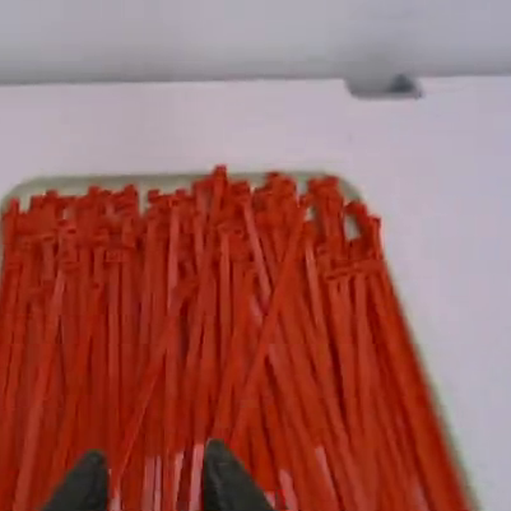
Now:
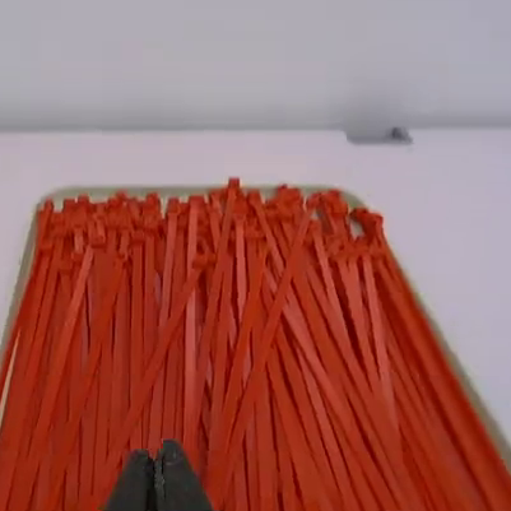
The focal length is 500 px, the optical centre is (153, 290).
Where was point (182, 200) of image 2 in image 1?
[164, 193]
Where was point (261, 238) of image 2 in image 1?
[248, 255]
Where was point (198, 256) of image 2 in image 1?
[179, 283]
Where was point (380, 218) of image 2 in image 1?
[377, 221]
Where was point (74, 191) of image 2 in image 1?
[42, 185]
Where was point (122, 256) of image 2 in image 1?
[97, 286]
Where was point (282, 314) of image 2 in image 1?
[266, 357]
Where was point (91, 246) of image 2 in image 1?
[62, 272]
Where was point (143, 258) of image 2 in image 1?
[120, 285]
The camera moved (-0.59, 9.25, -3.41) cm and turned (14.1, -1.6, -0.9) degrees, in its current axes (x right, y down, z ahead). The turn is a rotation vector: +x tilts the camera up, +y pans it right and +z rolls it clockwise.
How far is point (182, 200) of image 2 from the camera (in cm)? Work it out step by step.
Match in image 1: (164, 193)
Lens distortion: small
Without the rotation = (164, 193) rotated by (-14.1, 1.6, 0.9) degrees = (178, 318)
Shift in y = 318 − 200 = 118 px
Pixels from centre = 318 − 290 = 28 px
Depth = (focal length × move down − pixels from centre × move ahead) / shift = (500 × 9.25 − 28 × (-3.41)) / 118 = (4625 − (-95.48)) / 118 = 4720.48 / 118 = 40.0 cm
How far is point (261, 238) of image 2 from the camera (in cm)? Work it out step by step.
Match in image 1: (248, 255)
Lens distortion: small
Without the rotation = (248, 255) rotated by (-14.1, 1.6, 0.9) degrees = (264, 381)
Shift in y = 381 − 238 = 143 px
Pixels from centre = 381 − 290 = 91 px
Depth = (focal length × move down − pixels from centre × move ahead) / shift = (500 × 9.25 − 91 × (-3.41)) / 143 = (4625 − (-310.31)) / 143 = 4935.31 / 143 = 34.5 cm
